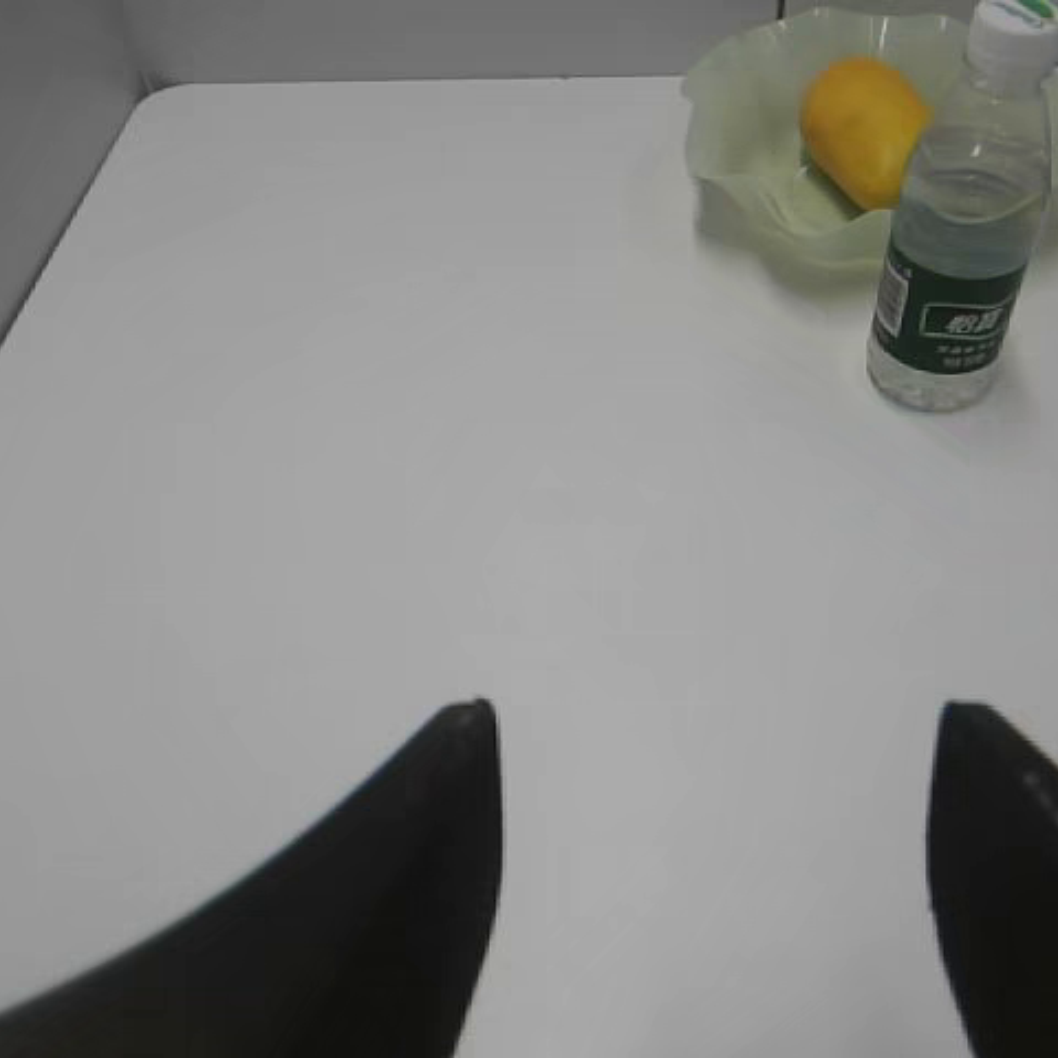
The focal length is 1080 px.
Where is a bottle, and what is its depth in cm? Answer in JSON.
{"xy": [975, 199], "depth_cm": 40.8}
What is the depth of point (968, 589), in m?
0.419
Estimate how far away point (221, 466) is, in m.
0.458
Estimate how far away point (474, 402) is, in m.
0.485
